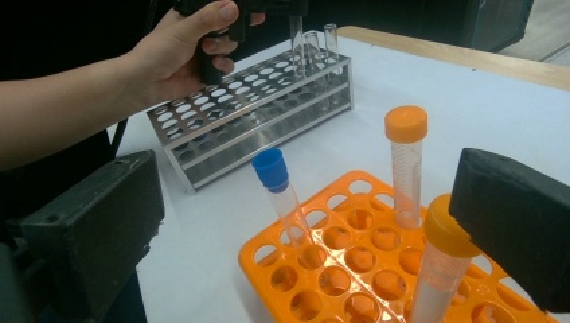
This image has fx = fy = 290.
the metal rack at (258, 117) actual length - 0.238 metres
the orange rack at (356, 291) z distance from camera - 0.168 metres
the metal rack at (258, 117)-the orange-capped tube at (406, 117) closer to camera - the orange-capped tube
